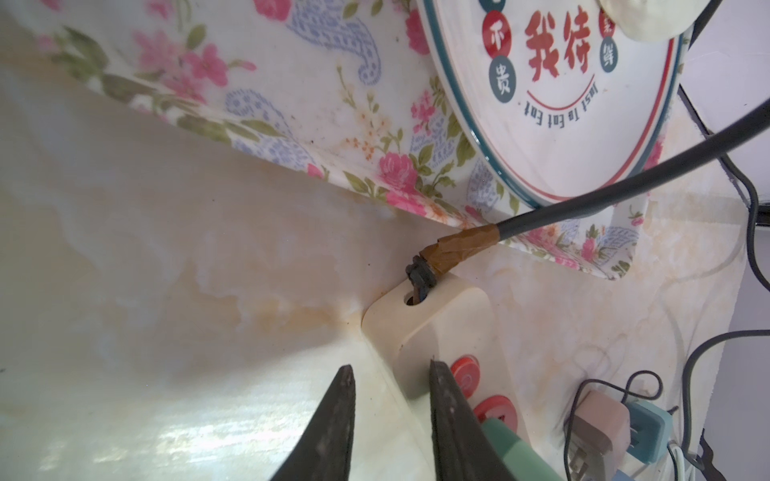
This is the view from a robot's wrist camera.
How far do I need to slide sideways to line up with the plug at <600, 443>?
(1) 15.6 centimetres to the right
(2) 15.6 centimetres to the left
1
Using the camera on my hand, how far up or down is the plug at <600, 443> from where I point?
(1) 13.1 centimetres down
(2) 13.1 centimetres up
1
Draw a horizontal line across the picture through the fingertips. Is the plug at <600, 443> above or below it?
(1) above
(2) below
2
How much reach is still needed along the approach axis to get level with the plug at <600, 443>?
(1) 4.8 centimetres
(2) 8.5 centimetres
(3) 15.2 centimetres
1
